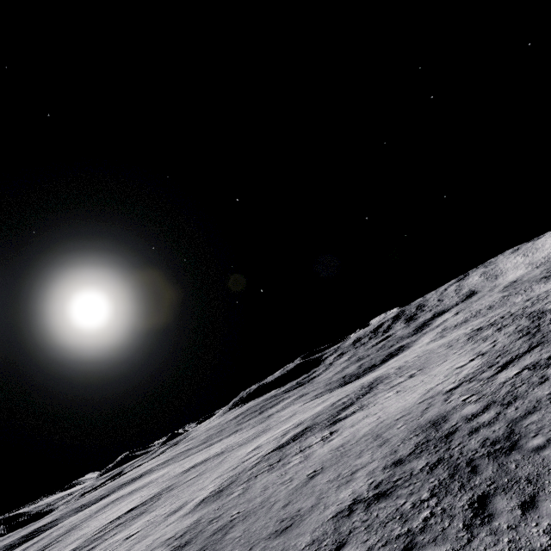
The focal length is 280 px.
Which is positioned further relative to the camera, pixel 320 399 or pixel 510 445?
pixel 320 399

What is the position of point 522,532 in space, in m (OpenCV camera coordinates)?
(5.05, 5.26, 5.64)

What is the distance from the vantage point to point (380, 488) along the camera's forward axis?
376 inches

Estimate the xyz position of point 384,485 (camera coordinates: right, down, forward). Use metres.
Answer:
(3.80, 7.32, 9.62)

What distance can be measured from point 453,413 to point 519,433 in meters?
3.86

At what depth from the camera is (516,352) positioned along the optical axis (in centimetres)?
1577

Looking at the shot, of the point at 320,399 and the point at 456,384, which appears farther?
the point at 320,399

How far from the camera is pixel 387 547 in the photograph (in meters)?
7.03

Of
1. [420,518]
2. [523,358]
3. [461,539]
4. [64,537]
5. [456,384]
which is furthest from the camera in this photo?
[64,537]

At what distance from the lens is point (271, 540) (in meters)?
9.95

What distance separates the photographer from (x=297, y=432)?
25.4 metres

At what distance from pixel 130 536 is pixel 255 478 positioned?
11.2m

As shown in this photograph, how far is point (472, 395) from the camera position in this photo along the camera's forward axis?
13047 millimetres

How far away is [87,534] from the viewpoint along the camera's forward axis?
2980cm

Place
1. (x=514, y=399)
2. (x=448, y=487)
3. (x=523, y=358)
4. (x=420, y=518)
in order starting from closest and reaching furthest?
(x=420, y=518), (x=448, y=487), (x=514, y=399), (x=523, y=358)

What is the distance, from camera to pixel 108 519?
3156 centimetres

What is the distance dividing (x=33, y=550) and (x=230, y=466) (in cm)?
3709

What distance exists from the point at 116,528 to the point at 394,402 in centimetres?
2787

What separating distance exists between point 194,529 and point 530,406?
55.4ft

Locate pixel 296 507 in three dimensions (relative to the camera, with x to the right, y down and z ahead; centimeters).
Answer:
(86, 951, 1130)

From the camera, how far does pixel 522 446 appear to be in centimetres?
795

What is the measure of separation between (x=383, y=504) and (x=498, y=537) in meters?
3.56

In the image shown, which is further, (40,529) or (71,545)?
(40,529)
